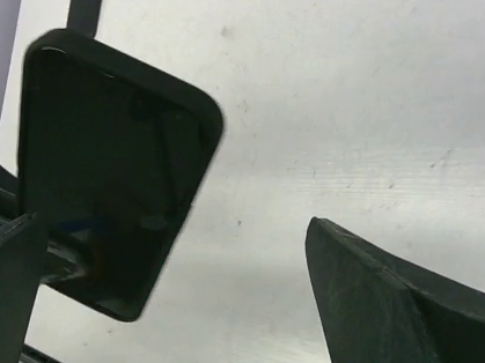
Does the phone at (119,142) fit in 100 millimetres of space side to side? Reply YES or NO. YES
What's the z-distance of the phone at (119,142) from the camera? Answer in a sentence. The phone at (119,142) sits 0.167 metres from the camera.
